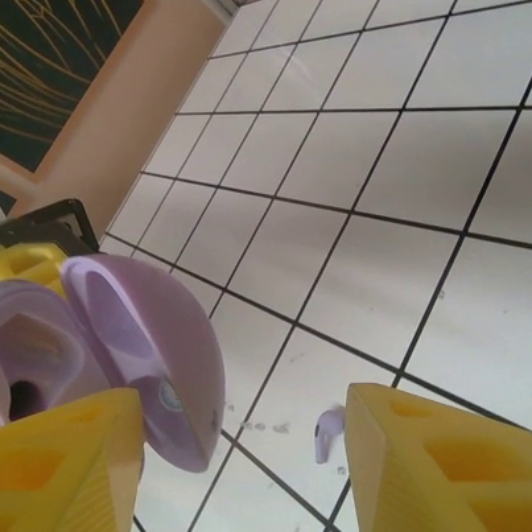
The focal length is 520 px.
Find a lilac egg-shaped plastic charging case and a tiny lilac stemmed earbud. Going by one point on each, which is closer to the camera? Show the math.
Lilac egg-shaped plastic charging case: pixel (94, 341), depth ≈ 10.1 cm
Tiny lilac stemmed earbud: pixel (328, 433), depth ≈ 33.7 cm
Compare the depths: 10.1 < 33.7
Closer to the camera: lilac egg-shaped plastic charging case
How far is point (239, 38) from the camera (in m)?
0.740
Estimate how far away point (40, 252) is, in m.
0.150
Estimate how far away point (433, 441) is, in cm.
6.9
